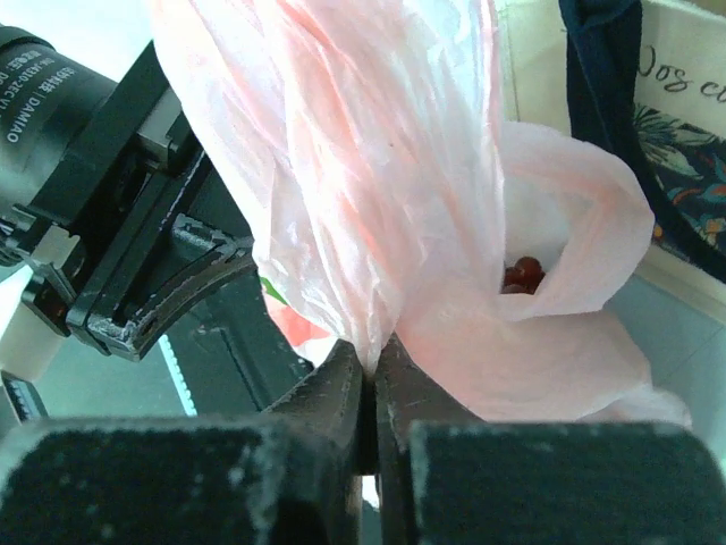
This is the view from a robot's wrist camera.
The actual distance between the surface at column 387, row 409 and the pink bag near column 386, row 170 is close to 7 cm.
Of the surface at column 168, row 132 and the surface at column 356, row 386, nearest the camera position is the surface at column 356, row 386.
The surface at column 144, row 317 sits 13 cm from the camera.
The scene depth at the pink bag near column 386, row 170 is 13 cm.
The real-world distance between the surface at column 143, row 202 and the surface at column 168, row 132 is approximately 2 cm.
The distance from the camera to the surface at column 364, row 132 is 13 cm.
Weighing the surface at column 143, row 202 against the surface at column 387, row 409 for camera distance, the nearer is the surface at column 387, row 409.
